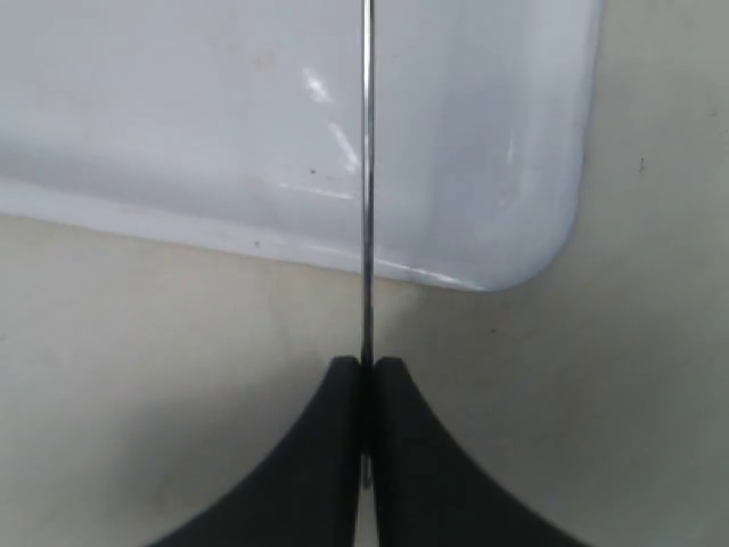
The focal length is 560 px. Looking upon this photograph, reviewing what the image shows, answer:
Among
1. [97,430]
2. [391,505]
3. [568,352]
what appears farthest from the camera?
[568,352]

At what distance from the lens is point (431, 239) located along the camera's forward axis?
160 millimetres

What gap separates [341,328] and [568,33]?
4.72 inches

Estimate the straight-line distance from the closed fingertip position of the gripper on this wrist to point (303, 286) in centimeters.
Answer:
3.9

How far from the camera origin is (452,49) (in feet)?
0.55

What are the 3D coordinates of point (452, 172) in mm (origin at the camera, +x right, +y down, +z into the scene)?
(27, -22, 165)

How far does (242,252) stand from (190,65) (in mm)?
48

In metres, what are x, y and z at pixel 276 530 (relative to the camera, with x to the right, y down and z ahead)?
(-0.009, 0.030, 0.061)

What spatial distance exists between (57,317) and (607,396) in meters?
0.16

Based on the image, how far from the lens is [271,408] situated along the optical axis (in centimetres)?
14.3

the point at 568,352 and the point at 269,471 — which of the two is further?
the point at 568,352

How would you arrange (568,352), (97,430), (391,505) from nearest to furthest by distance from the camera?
(391,505) → (97,430) → (568,352)

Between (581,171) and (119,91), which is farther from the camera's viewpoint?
(581,171)

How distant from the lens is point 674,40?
19.9cm

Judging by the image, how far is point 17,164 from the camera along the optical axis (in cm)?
12.5

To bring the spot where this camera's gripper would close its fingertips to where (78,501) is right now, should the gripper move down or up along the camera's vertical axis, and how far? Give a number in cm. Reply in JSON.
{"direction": "down", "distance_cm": 2.5}

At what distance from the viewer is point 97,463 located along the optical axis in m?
0.13

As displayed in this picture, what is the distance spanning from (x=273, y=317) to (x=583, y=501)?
4.37 inches

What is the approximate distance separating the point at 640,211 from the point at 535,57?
6.2 cm

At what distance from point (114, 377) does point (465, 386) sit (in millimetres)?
92

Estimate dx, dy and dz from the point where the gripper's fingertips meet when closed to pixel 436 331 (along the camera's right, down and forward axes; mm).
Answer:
(19, -8, 39)

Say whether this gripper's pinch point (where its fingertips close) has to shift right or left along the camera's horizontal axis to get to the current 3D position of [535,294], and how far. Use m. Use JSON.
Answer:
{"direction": "right", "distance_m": 0.051}

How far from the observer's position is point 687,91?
0.20m

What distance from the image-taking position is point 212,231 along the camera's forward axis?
0.452ft

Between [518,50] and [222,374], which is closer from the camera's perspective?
[222,374]

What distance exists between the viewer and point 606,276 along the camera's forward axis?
18.0cm

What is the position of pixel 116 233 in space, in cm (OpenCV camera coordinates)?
(-5.6, -0.3, 12.9)
